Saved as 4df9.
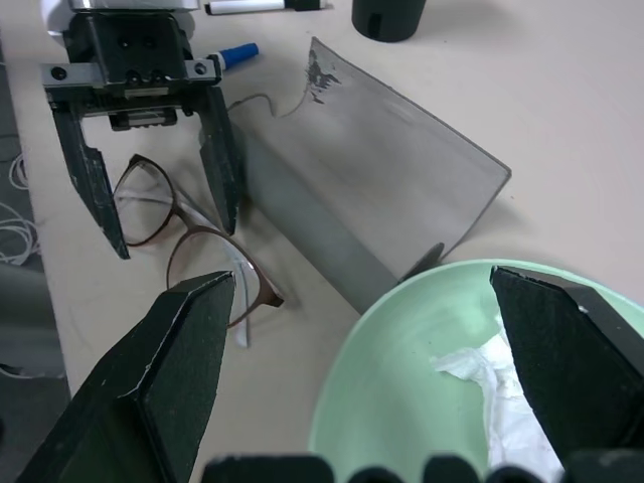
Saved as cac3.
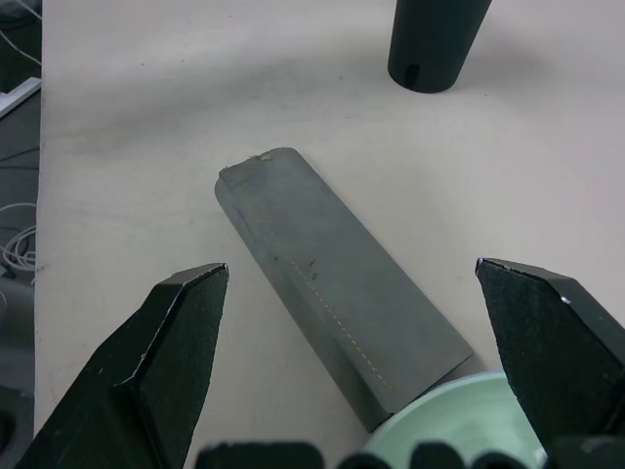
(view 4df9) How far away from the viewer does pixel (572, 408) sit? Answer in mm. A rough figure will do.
66
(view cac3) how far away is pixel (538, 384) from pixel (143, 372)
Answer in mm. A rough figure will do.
67
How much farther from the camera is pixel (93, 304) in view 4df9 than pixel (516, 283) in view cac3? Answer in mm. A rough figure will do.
94
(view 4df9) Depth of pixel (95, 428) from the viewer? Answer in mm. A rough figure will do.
49
